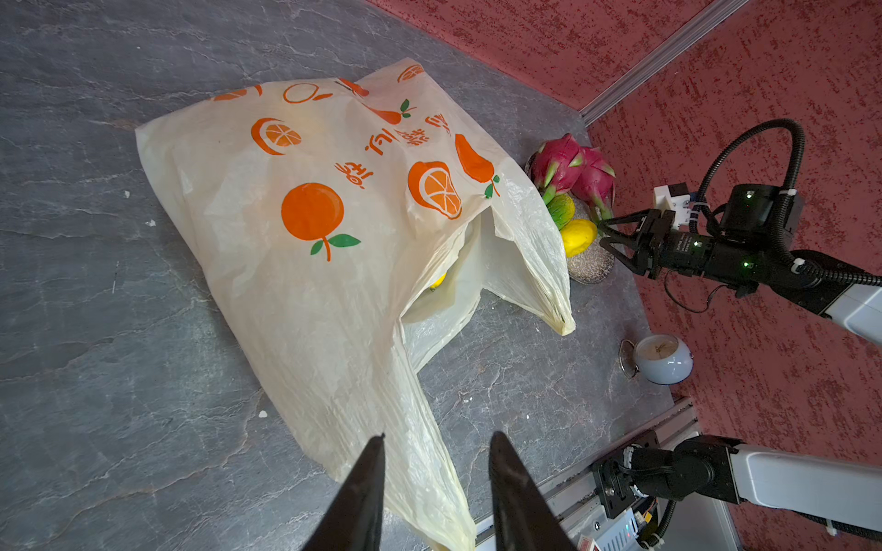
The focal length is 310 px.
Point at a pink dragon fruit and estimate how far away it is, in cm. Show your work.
Position in the image: (558, 159)
Edge pixels: (543, 143), (570, 188)
Size in pixels = sqrt((570 - 543)**2 + (188 - 143)**2) = 52 px
Physical size ~ 9.1 cm
Depth = focal length * physical size / size in pixels = 310 * 9.1 / 52 = 54.2 cm
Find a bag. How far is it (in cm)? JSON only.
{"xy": [335, 190], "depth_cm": 23.0}
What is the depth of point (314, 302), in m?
0.20
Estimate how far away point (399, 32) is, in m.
0.52
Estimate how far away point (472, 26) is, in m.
0.60
